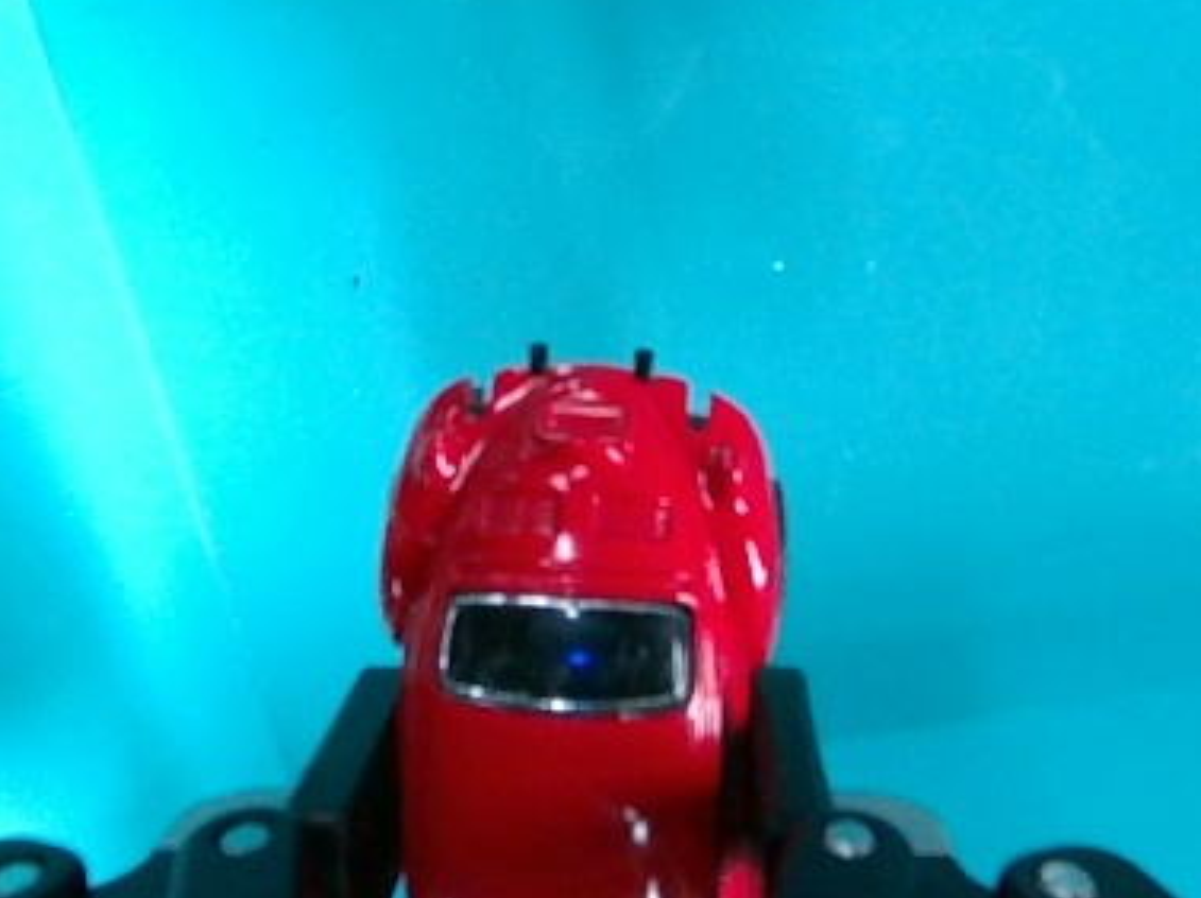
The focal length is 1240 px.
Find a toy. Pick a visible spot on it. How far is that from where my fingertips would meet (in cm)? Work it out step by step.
Where the fingertips would meet: at (585, 740), depth ≈ 16.4 cm
Toy: at (581, 734), depth ≈ 12.9 cm
Forward = object depth - fingertip depth = 12.9 - 16.4 = -3.5 cm
Right of the fingertips ≈ 0.2 cm
Down from the fingertips ≈ -1.3 cm
Total distance = √(forward² + right² + down²) = √((-3.5)² + 0.2² + (-1.3)²) = 3.7 cm
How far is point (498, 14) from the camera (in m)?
0.250
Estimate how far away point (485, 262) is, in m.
0.260
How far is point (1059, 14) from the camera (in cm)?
22.8
